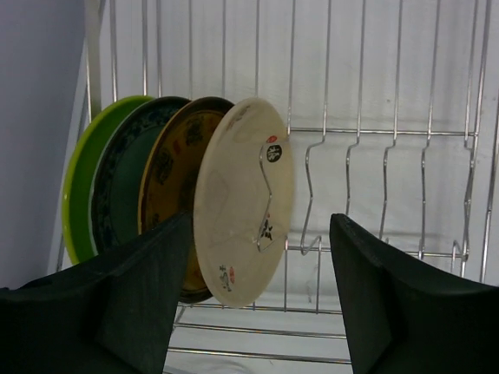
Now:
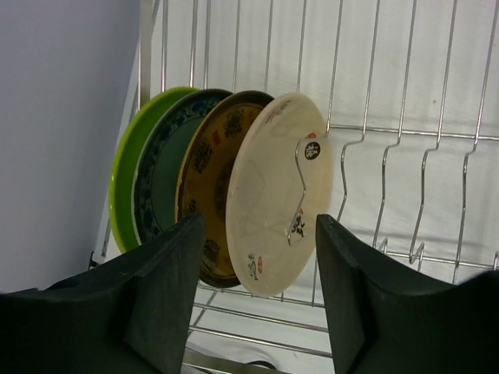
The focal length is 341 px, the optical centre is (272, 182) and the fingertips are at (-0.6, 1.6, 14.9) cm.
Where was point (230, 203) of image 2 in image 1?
[198, 212]
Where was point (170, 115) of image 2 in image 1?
[126, 126]
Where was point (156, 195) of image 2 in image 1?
[115, 212]
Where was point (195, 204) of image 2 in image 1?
[159, 218]
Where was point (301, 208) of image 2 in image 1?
[268, 213]
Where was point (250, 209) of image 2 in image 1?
[215, 219]
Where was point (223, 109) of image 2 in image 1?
[182, 117]
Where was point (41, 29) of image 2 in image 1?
out of view
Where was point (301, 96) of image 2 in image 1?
[260, 101]
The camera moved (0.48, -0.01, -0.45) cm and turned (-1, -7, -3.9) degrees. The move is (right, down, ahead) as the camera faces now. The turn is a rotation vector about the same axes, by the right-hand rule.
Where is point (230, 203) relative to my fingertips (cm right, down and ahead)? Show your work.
Same point in image 1: (198, 212)
Lens distortion: small
With the camera's turn undone = (198, 212) rotated by (1, 7, 3.9) degrees = (239, 202)
Shift in x = 239 − 230 = 9 px, too small to triangulate
Depth by eye ≈ 18.6 cm
Right of the camera = (x − centre x) × depth / focal length = (230 − 272) × 18.6 / 341 = -2.3 cm
Down from the camera = (y − centre y) × depth / focal length = (203 − 182) × 18.6 / 341 = 1.1 cm
From the fingertips = (right, down, depth) − fingertips = (-2.3, 1.1, 18.6) − (-0.6, 1.6, 14.9) = (-1.7, -0.5, 3.7) cm
Between the fingers? no
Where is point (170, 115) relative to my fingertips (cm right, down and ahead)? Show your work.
Same point in image 1: (126, 126)
Lens distortion: small
With the camera's turn undone = (126, 126) rotated by (1, 7, 3.9) degrees = (177, 114)
Shift in x = 177 − 170 = 7 px, too small to triangulate
Depth by eye ≈ 21.3 cm
Right of the camera = (x − centre x) × depth / focal length = (170 − 272) × 21.3 / 341 = -6.4 cm
Down from the camera = (y − centre y) × depth / focal length = (115 − 182) × 21.3 / 341 = -4.2 cm
From the fingertips = (right, down, depth) − fingertips = (-6.4, -4.2, 21.3) − (-0.6, 1.6, 14.9) = (-5.8, -5.8, 6.4) cm
Between the fingers? no
